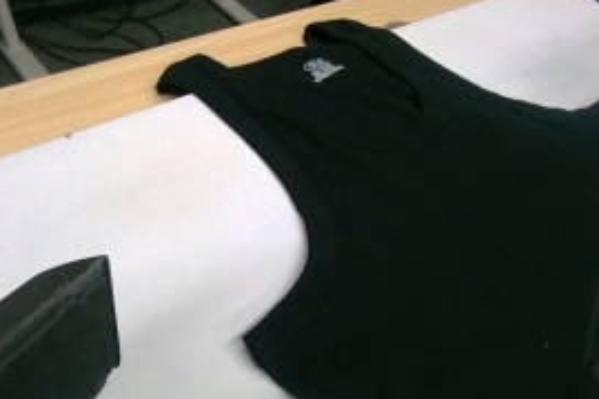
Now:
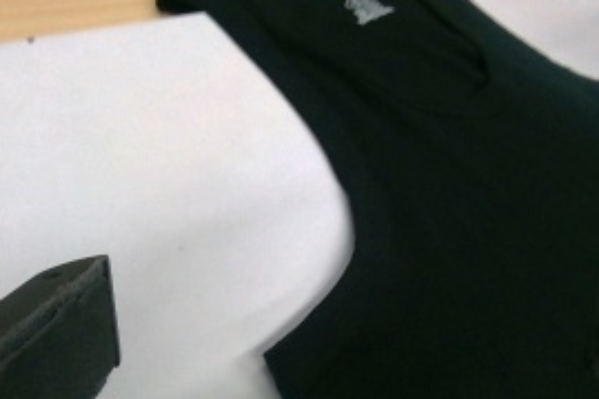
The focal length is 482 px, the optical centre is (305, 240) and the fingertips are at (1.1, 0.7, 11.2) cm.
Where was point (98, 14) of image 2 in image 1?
[113, 104]
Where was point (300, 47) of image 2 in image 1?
[266, 110]
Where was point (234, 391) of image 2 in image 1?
[223, 365]
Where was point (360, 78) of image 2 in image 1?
[314, 128]
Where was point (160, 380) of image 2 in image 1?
[158, 375]
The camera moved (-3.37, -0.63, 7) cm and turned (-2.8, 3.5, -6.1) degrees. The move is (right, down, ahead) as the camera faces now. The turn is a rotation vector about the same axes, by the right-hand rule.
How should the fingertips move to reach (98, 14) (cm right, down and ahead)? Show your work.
Match in image 1: (113, 104)
Lens distortion: small
Without the rotation = (113, 104) rotated by (2.8, -3.5, 6.1) degrees = (92, 52)
Parallax in y = 52 - 14 = 38 px
Pixels from centre = 52 - 240 = -188 px
Depth = (focal length * move down - pixels from centre * move ahead) / parallax = (482 * (-0.63) - (-188) * 7) / 38 = (-303.66 - (-1316)) / 38 = 1012.34 / 38 = 26.6 cm
Right of the camera ≈ -11.5 cm
Down from the camera ≈ -12.6 cm
Offset = (right, down, depth) - fingertips = (-11.5, -12.6, 26.6) - (1.1, 0.7, 11.2) = (-12.6, -13.3, 15.4) cm
If I closed now, would that point be between the fingertips? no
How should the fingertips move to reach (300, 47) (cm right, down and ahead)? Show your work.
Match in image 1: (266, 110)
Lens distortion: small
Without the rotation = (266, 110) rotated by (2.8, -3.5, 6.1) degrees = (251, 78)
Parallax in x = 251 - 300 = -49 px
Pixels from centre = 251 - 305 = -54 px
Depth = (focal length * move right - pixels from centre * move ahead) / parallax = (482 * (-3.37) - (-54) * 7) / (-49) = (-1624.34 - (-378)) / (-49) = -1246.34 / (-49) = 25.4 cm
Right of the camera = (x - centre x) * depth / focal length = (300 - 305) * 25.4 / 482 = -0.3 cm
Down from the camera = (y - centre y) * depth / focal length = (47 - 240) * 25.4 / 482 = -10.2 cm
Offset = (right, down, depth) - fingertips = (-0.3, -10.2, 25.4) - (1.1, 0.7, 11.2) = (-1.4, -10.9, 14.2) cm
If I closed now, would that point be between the fingertips? no
